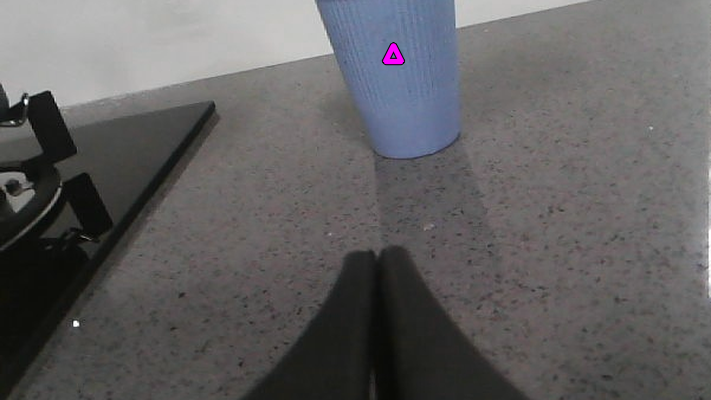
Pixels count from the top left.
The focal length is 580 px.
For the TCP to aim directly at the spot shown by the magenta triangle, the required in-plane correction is 0.8 centimetres right and 0.5 centimetres up.
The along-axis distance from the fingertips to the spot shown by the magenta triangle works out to 19.7 centimetres.
